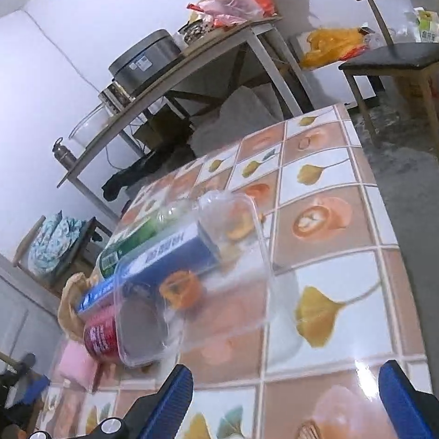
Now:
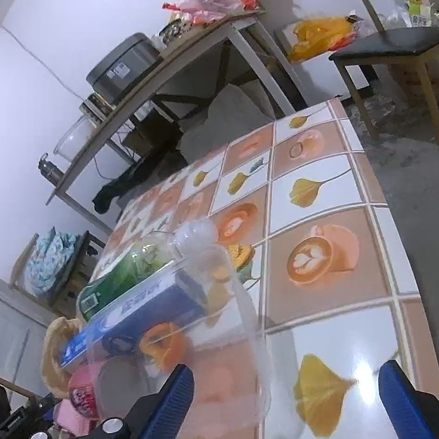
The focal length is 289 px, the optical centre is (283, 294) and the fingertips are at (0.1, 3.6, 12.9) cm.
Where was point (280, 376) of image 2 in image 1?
[283, 305]
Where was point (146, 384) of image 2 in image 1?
[161, 326]
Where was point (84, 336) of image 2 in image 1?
[106, 283]
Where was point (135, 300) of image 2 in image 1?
[159, 251]
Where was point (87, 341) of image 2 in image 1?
[110, 287]
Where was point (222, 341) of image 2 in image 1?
[233, 285]
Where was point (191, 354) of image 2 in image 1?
[204, 298]
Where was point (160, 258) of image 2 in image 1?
[183, 220]
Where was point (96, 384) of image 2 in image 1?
[117, 316]
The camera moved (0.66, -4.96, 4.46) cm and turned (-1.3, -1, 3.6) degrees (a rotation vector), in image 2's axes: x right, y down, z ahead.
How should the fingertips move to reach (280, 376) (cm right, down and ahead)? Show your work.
In image 1: (283, 305)
Lens distortion: small
With the camera's turn undone = (283, 305) rotated by (1.3, 1, -3.6) degrees = (289, 298)
Disparity in y = 298 - 376 = -78 px
Pixels from centre = 298 - 294 = 4 px
Depth = (focal length * move down - pixels from centre * move ahead) / disparity = (289 * (-4.96) - 4 * 4.46) / (-78) = (-1433.44 - 17.84) / (-78) = -1451.28 / (-78) = 18.6 cm
Right of the camera ~ -0.2 cm
Down from the camera ~ 5.5 cm
From the fingertips = (right, down, depth) - fingertips = (-0.2, 5.5, 18.6) - (0.1, 3.6, 12.9) = (-0.3, 1.9, 5.7) cm
Would closing now pinch that exact spot? no
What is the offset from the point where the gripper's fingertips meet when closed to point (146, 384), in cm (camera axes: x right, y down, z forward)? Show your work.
In image 1: (161, 326)
Lens distortion: too large to triangulate
Depth ~ 23.7 cm
Right of the camera ~ -12.7 cm
Down from the camera ~ 8.4 cm
From the fingertips = (right, down, depth) - fingertips = (-12.7, 8.4, 23.7) - (0.1, 3.6, 12.9) = (-12.8, 4.8, 10.8) cm
Would closing now pinch that exact spot? no
